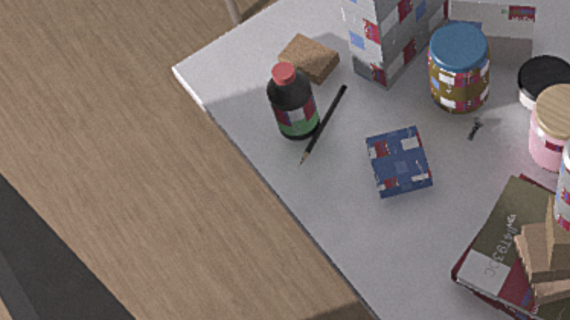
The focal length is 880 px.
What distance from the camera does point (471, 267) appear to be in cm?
107.6

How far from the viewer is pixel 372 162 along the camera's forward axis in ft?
3.932

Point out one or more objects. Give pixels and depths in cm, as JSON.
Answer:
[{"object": "jar", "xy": [459, 67], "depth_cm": 114.3}, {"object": "bottle", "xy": [293, 102], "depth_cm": 118.8}, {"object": "box", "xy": [310, 58], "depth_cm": 130.7}]

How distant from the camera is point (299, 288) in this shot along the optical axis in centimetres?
215.9

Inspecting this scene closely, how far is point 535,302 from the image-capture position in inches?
40.64

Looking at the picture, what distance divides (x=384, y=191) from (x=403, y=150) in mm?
64

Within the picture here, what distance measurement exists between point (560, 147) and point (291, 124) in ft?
1.203

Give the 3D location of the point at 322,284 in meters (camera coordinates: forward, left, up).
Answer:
(2.153, -0.092, -0.295)

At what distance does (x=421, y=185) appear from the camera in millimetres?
1186

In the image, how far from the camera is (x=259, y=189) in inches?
91.03

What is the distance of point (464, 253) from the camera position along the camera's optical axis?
1.105m

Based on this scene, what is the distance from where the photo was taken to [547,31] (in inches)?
50.56

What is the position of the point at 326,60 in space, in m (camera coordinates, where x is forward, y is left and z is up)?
(1.300, -0.061, 0.147)
